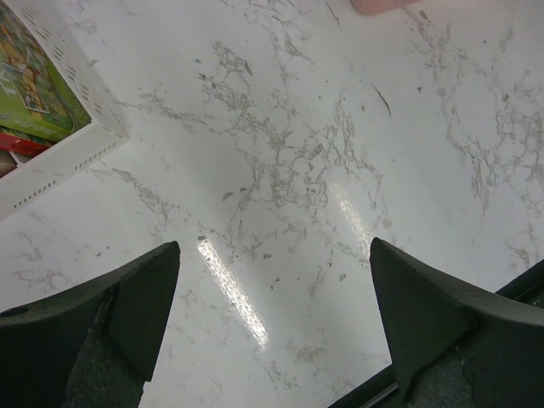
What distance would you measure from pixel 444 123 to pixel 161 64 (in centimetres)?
38.0

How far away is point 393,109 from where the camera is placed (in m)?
0.44

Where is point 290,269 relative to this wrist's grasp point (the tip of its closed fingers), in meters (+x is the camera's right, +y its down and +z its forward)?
(0.019, 0.064, 0.283)

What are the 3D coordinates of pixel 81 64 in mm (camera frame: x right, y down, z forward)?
(-234, -168, 394)

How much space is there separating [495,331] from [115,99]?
44.4 cm

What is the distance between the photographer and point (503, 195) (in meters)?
0.47

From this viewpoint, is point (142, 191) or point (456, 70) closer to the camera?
point (142, 191)

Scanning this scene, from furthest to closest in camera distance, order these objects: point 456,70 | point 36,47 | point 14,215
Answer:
1. point 456,70
2. point 14,215
3. point 36,47

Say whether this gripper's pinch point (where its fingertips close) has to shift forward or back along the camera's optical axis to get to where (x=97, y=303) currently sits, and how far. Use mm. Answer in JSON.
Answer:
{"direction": "back", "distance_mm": 67}

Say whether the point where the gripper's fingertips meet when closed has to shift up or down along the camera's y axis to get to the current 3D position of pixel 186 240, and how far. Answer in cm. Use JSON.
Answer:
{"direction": "down", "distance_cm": 2.6}

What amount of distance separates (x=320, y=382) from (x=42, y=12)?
1.844 feet

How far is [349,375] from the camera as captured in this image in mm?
444

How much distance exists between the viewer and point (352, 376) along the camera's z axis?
44.5 cm

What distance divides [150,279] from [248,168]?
318 millimetres

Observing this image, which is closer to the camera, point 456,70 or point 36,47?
point 36,47

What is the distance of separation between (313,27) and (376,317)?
0.39 metres

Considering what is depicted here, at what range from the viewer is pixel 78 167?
0.39 metres

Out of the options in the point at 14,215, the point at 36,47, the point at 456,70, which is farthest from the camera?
the point at 456,70

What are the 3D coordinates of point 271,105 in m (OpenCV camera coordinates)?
(-0.007, -0.127, 0.426)

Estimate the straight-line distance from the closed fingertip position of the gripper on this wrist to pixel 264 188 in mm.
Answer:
281

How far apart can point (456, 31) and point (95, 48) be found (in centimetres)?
47.3

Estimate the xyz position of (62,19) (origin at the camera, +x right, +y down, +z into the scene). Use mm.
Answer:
(-256, -222, 394)

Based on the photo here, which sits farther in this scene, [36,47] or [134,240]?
[134,240]

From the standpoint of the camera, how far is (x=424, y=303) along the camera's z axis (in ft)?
0.31

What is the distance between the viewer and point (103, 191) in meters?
0.40

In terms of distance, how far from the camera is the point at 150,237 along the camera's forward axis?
412 mm

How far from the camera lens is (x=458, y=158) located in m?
0.46
